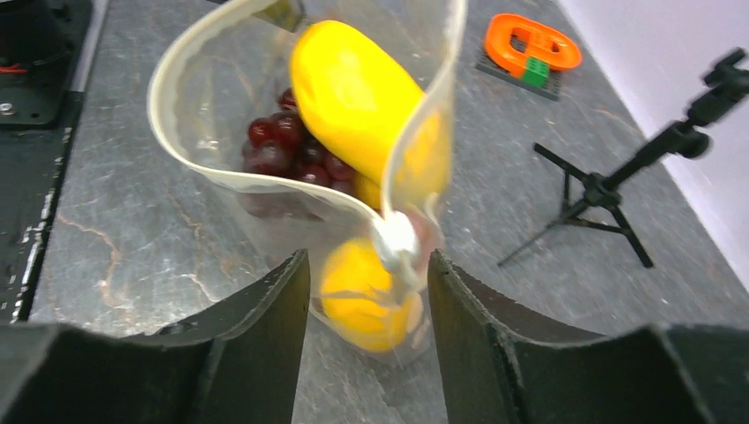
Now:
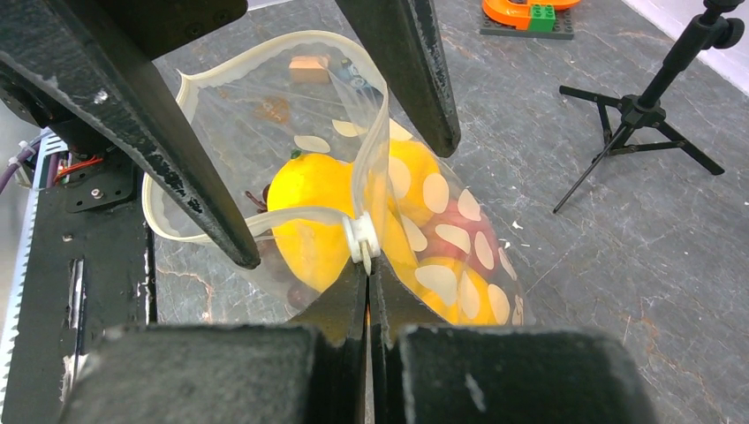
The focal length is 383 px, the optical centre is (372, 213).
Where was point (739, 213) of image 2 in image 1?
[657, 308]
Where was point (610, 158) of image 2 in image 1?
[562, 226]
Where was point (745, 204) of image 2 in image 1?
[662, 301]
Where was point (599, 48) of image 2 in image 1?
[577, 117]
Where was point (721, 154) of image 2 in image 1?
[655, 249]
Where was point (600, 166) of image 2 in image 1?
[551, 232]
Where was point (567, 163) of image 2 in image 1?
[522, 220]
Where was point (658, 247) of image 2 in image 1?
[582, 323]
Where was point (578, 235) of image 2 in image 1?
[515, 293]
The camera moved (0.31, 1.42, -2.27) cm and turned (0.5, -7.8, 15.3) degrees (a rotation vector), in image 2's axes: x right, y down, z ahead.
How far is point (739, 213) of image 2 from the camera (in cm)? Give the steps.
Match in image 1: (657, 308)
Lens distortion: small
Corrected for the turn = (657, 308) rotated by (-0.5, 7.8, -15.3) degrees = (766, 228)
Disparity in x = 766 - 739 = 27 px
Pixels from centre = 766 - 372 = 394 px
Depth = (focal length * move right - pixels from centre * move ahead) / disparity = (383 * 0.31 - 394 * (-2.27)) / 27 = (118.73 - (-894.38)) / 27 = 1013.11 / 27 = 37.5 cm
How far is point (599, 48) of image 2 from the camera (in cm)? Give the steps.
Match in image 1: (577, 117)
Lens distortion: small
Corrected for the turn = (577, 117) rotated by (-0.5, 7.8, -15.3) degrees = (612, 51)
Disparity in x = 612 - 599 = 13 px
Pixels from centre = 612 - 372 = 240 px
Depth = (focal length * move right - pixels from centre * move ahead) / disparity = (383 * 0.31 - 240 * (-2.27)) / 13 = (118.73 - (-544.8)) / 13 = 663.53 / 13 = 51.0 cm
